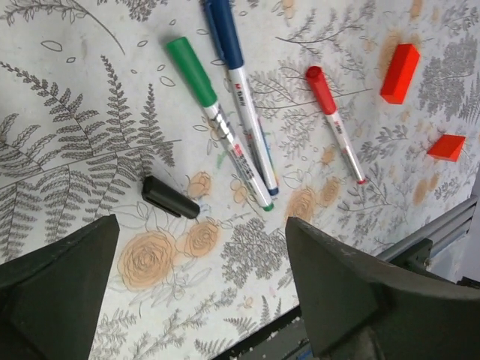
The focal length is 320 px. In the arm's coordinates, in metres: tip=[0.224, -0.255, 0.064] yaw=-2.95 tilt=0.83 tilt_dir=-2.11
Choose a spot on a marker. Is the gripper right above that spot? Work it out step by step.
Marker: pixel (180, 49)
Spot straight below the gripper: (155, 198)
Gap right in the image ≈ 0.017 m
Gap up in the image ≈ 0.080 m
Image right, in the arm's axes = (cos(yaw), sin(yaw)) = (cos(-2.95), sin(-2.95)) = (-0.982, -0.190)
Image up, in the arm's axes = (-sin(yaw), cos(yaw)) = (0.190, -0.982)
Move = gap right × image right + gap up × image up = 0.017 × (-0.982, -0.190) + 0.080 × (0.190, -0.982) = (-0.001, -0.082) m
New position = tip + move = (0.224, -0.255) + (-0.001, -0.082) = (0.223, -0.337) m
Length of the move = √((-0.001)² + (-0.082)²) = 0.082 m
Lined up (within 0.02 m)? 0.082 ≥ 0.02, so no
